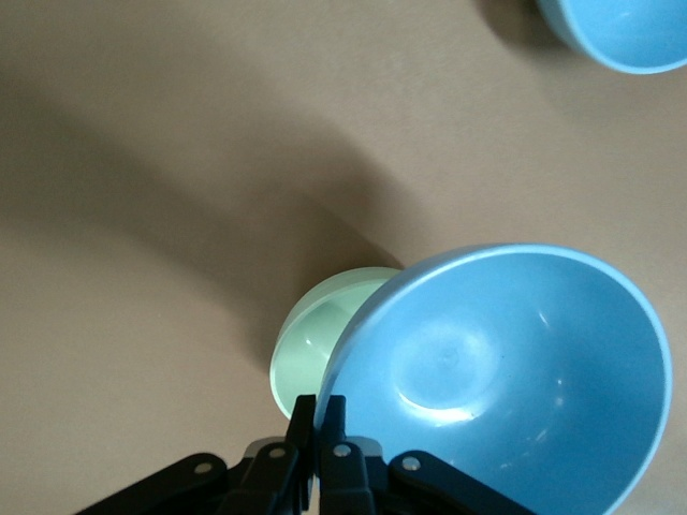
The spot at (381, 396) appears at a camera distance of 18.4 centimetres.
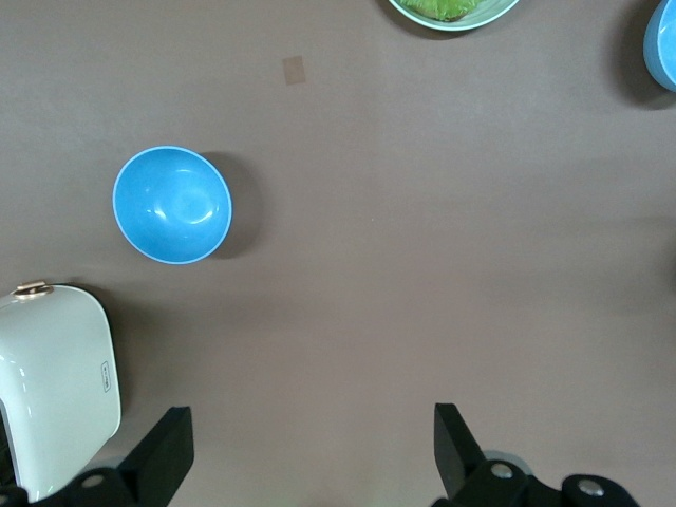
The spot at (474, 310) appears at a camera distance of 55.5 centimetres.
